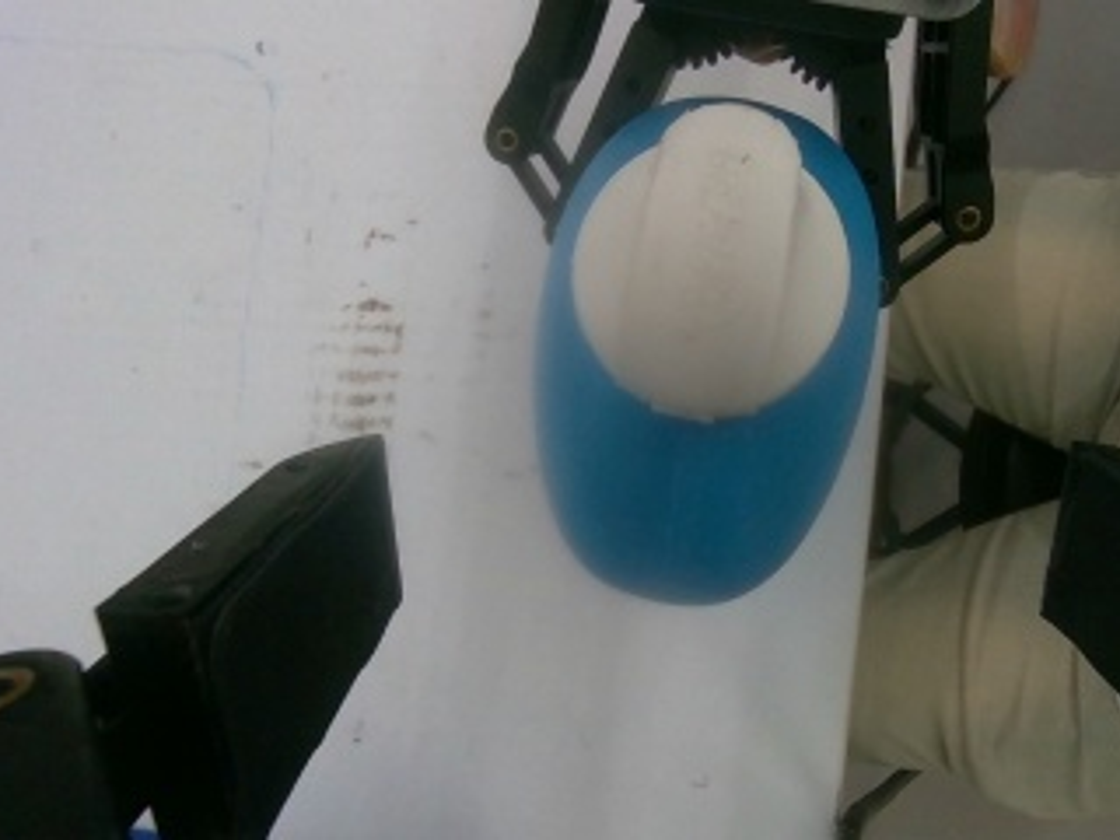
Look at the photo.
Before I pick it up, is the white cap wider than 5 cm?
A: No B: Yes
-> A: No
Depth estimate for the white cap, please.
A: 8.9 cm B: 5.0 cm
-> A: 8.9 cm
